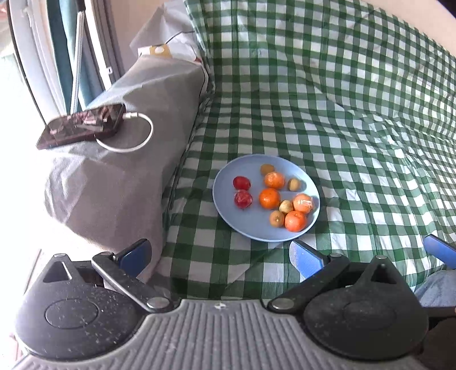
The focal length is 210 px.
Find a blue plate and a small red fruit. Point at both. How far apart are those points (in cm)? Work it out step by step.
Blue plate: at (250, 221), depth ≈ 35.2 cm
Small red fruit: at (242, 198), depth ≈ 35.6 cm
Gap across the image ≈ 4.1 cm
Depth gap = 35.6 - 35.2 = 0.4 cm
Total distance = √(gap across the image² + depth gap²) = √(4.1² + 0.4²) = 4.1 cm
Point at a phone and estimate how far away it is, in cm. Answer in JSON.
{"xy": [100, 122], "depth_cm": 26.1}
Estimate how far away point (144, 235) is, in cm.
26.0
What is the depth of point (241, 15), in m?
0.49
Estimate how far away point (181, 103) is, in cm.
40.9
